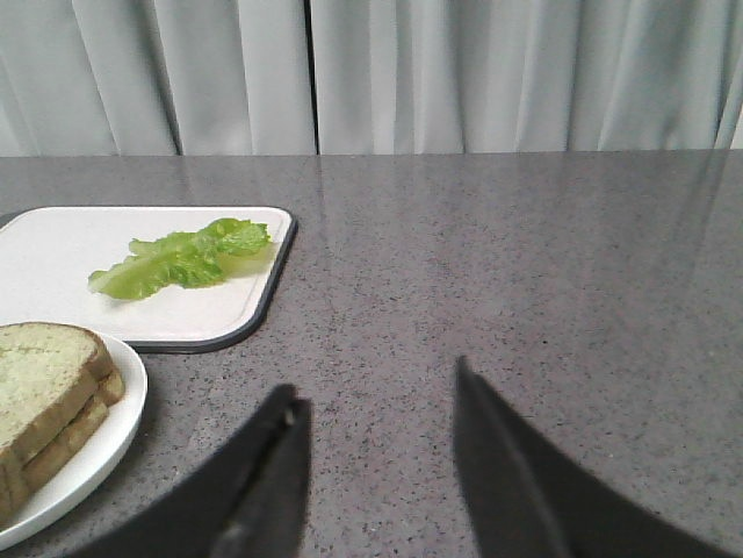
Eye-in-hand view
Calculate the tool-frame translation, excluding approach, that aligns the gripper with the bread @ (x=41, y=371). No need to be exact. The alignment correction needed for the bread @ (x=41, y=371) in the gripper frame is 8 in to the left and 4 in down.
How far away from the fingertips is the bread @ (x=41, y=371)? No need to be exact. Roughly 12 in.
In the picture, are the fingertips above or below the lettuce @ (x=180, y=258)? In the picture, the fingertips are below the lettuce @ (x=180, y=258).
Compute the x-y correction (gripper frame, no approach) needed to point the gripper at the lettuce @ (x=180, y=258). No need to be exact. You'd move 7 in to the left and 4 in down.
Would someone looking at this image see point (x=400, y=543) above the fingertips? No.
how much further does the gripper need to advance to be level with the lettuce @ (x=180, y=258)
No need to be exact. I'd say 15 in.
